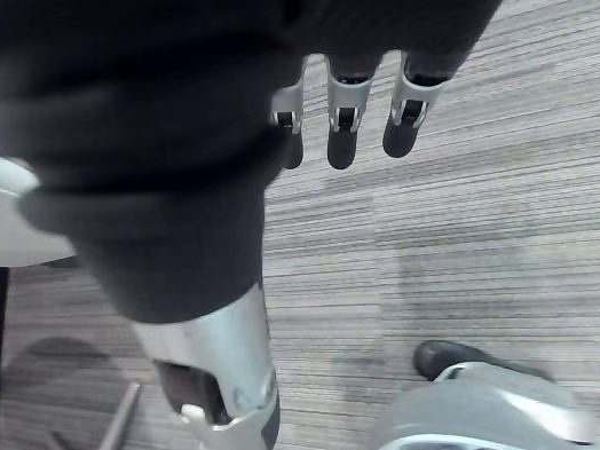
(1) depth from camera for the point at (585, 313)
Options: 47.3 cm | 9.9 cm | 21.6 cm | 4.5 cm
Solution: 47.3 cm
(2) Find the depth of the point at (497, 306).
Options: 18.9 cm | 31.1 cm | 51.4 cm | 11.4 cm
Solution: 51.4 cm
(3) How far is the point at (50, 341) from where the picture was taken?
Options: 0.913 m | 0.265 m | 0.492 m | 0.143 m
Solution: 0.913 m
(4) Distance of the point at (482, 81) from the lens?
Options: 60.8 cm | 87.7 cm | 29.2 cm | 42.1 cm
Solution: 60.8 cm
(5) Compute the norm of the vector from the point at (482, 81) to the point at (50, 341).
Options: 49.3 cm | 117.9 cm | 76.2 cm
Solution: 117.9 cm
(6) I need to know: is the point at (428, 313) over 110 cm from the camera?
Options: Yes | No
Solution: No
